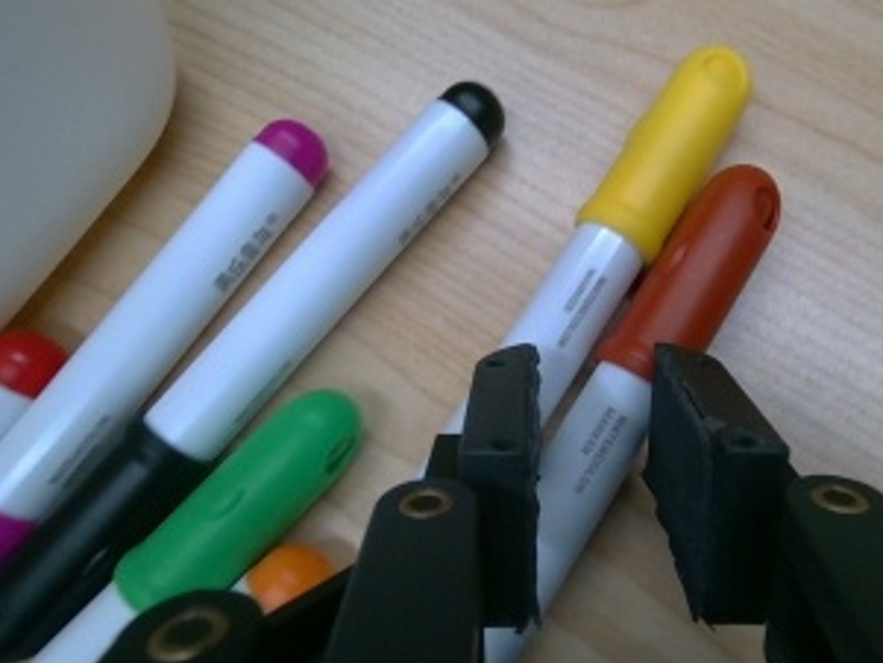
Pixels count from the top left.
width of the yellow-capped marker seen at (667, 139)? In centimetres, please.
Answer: 1.7 centimetres.
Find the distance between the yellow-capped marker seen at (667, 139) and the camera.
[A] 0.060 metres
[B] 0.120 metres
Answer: B
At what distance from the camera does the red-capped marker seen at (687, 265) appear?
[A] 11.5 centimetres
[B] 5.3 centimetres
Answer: A
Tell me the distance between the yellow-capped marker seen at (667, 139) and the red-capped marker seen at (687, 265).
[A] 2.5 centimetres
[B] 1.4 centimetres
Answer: A
